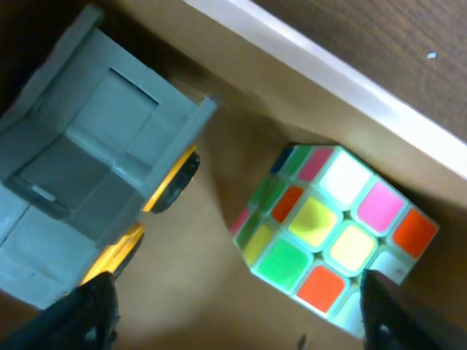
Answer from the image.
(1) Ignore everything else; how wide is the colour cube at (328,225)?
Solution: 74mm
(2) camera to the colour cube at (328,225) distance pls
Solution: 118mm
